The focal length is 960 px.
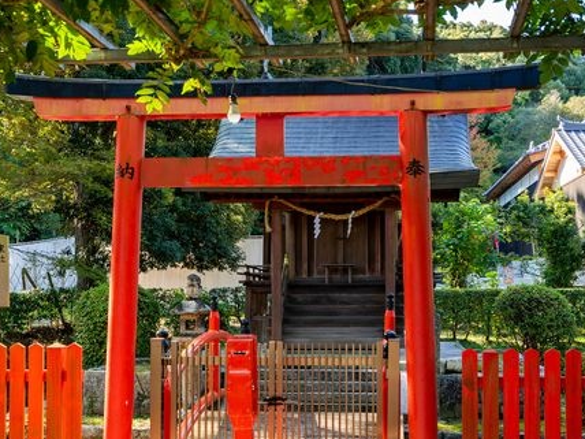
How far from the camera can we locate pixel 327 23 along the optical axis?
20.2ft

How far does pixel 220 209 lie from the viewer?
23.3 metres

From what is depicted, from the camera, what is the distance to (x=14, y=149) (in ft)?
54.9

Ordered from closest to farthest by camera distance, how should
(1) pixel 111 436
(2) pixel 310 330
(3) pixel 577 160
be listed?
(1) pixel 111 436 → (2) pixel 310 330 → (3) pixel 577 160

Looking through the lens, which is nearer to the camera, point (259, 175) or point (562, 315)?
point (259, 175)

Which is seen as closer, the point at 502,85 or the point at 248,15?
the point at 248,15

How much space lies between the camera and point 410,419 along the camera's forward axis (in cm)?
777

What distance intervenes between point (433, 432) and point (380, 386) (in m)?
0.55

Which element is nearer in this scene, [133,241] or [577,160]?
[133,241]

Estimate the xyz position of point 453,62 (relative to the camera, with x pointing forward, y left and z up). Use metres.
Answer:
(39.13, -6.41, 6.30)

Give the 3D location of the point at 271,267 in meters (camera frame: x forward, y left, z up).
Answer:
(18.02, 0.40, -0.90)

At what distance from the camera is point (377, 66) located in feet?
101

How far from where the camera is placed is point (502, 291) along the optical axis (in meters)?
20.3

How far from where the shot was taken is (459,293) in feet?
75.0

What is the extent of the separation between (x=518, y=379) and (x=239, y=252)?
17.9 metres

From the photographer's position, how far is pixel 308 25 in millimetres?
6279

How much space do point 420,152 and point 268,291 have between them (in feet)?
36.6

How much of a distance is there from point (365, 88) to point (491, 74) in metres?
1.03

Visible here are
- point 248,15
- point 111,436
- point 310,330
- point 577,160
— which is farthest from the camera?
point 577,160

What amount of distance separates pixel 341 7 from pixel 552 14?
1572 mm

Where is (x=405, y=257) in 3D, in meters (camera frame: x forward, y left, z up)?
(8.03, -0.93, -0.32)

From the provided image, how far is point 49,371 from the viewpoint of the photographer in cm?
766

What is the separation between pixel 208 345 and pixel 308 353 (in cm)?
90
